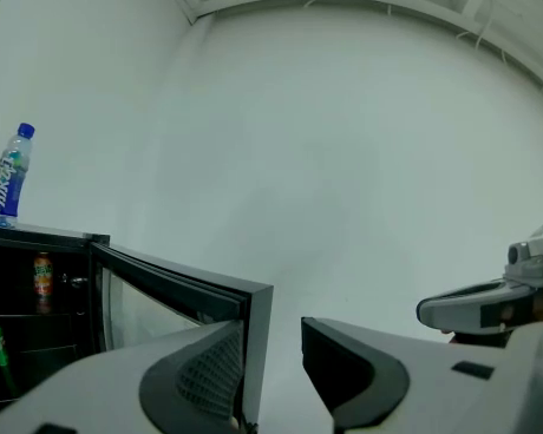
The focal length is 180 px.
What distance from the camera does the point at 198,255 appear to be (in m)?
0.646

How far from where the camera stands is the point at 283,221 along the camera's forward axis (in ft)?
2.007

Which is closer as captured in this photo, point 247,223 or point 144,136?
point 247,223

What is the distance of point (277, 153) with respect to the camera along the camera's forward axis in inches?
25.91

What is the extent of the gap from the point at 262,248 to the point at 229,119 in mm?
572

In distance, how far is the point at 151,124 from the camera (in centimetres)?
77.2

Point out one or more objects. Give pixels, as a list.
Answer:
- orange can [43, 276]

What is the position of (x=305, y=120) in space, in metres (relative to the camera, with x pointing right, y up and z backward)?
(0.134, 0.385, -0.663)

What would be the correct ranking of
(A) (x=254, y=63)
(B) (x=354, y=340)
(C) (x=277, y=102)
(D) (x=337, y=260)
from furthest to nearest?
(A) (x=254, y=63), (C) (x=277, y=102), (D) (x=337, y=260), (B) (x=354, y=340)

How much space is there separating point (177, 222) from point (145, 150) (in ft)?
1.418

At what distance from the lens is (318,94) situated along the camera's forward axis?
0.675m

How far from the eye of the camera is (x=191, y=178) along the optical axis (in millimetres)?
706

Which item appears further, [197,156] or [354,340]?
[197,156]

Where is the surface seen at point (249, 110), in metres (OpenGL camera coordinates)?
(-0.093, 0.468, -0.716)

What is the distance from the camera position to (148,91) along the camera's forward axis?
0.757 m

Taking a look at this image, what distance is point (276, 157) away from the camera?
2.153 feet

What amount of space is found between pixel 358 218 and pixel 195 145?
72.6cm

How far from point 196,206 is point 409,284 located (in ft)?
2.744
